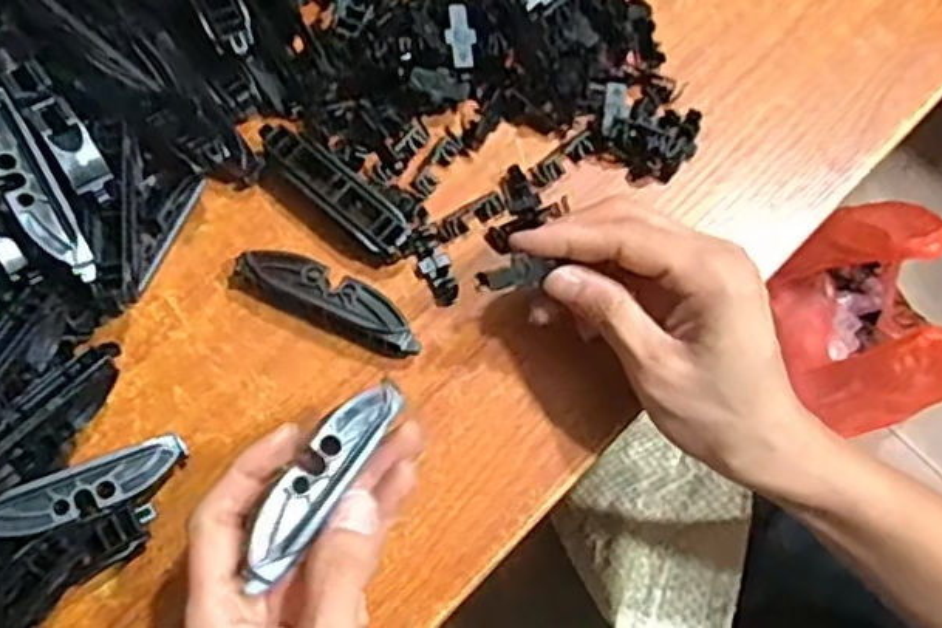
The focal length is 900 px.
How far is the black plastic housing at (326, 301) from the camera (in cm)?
36.4
